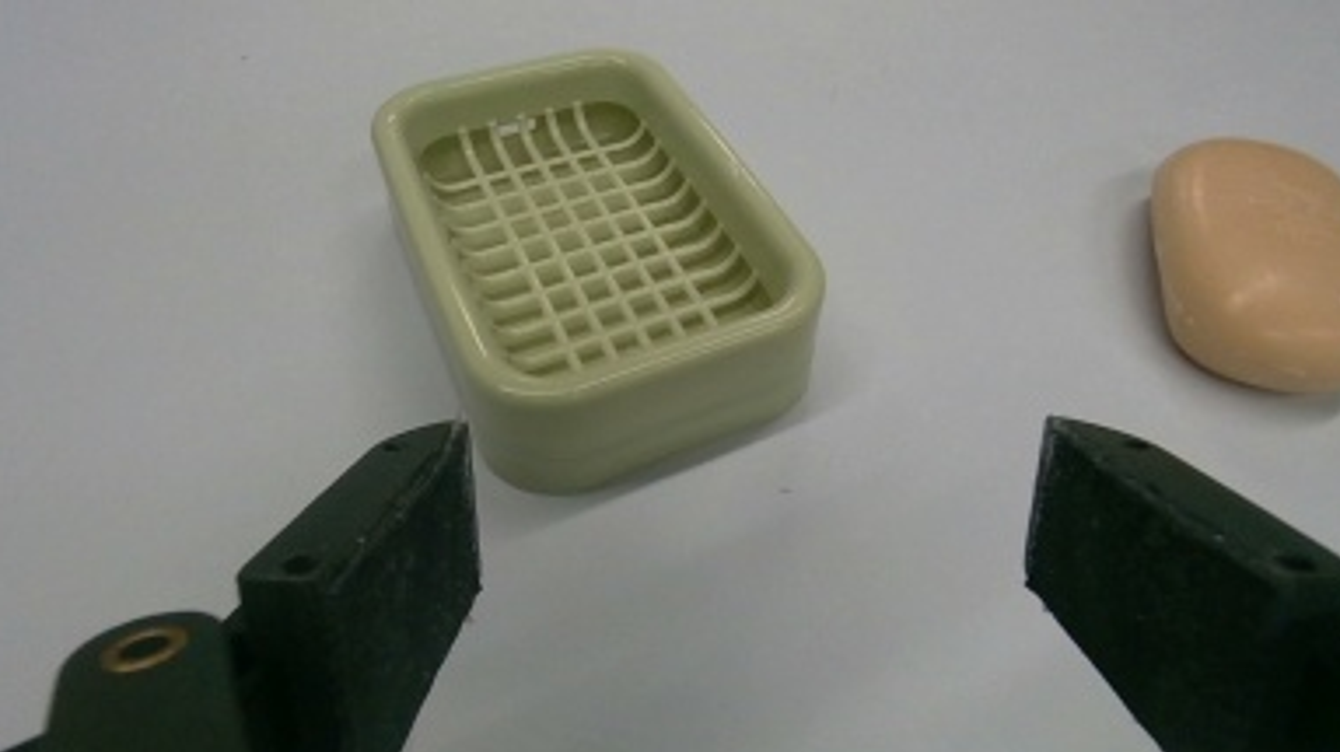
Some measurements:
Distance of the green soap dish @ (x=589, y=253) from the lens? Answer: 19.6 cm, roughly.
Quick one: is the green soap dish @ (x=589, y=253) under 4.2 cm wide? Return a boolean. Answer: False
